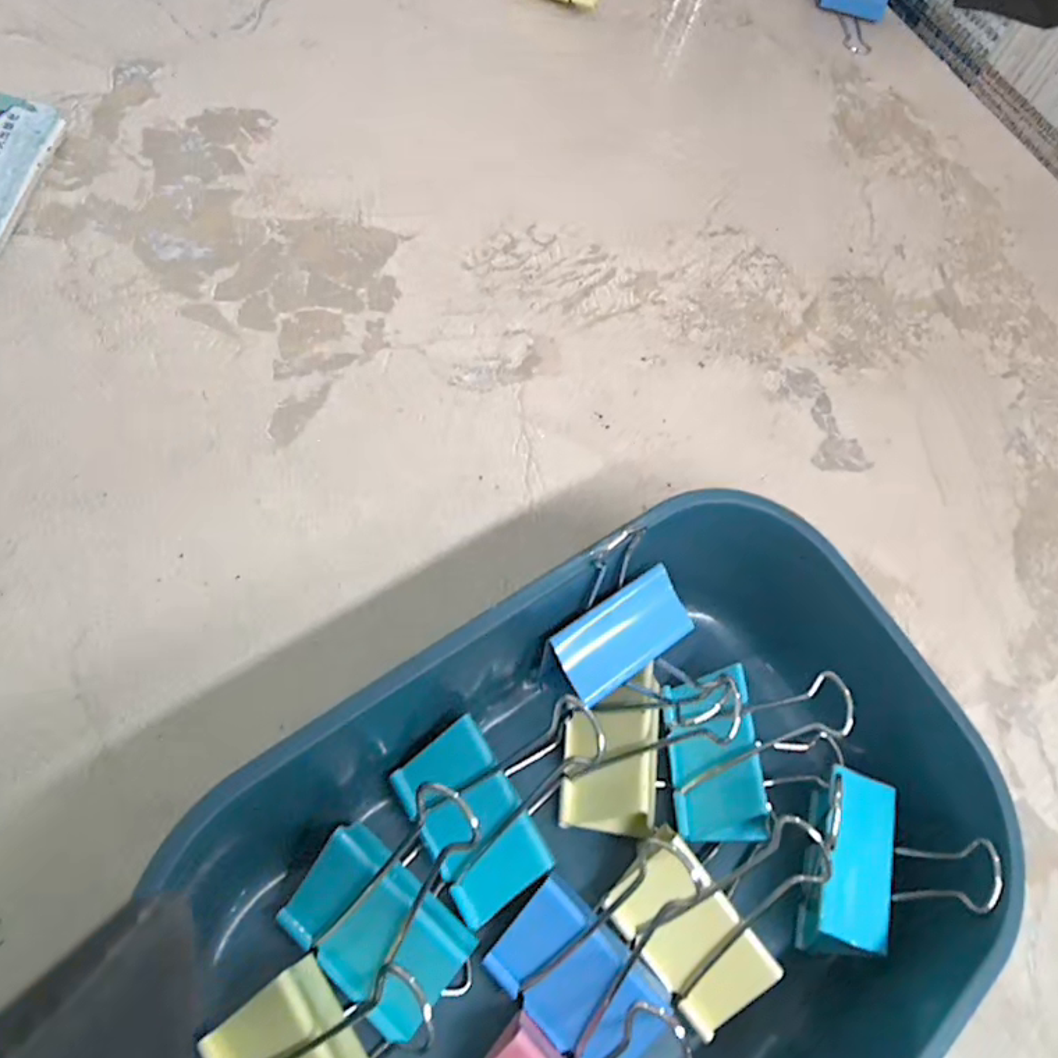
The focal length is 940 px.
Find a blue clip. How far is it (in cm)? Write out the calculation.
Pixel: (604, 649)
Endpoints: (567, 676), (676, 597)
Span in the image = √((676 − 567)² + (676 − 597)²) = 135 px
Real span ≈ 4.6 cm
Depth = focal length × real span / span in the image = 940 × 4.6 / 135 = 32.0 cm
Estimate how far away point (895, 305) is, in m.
0.512
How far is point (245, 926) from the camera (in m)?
0.267
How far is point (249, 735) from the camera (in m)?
0.296
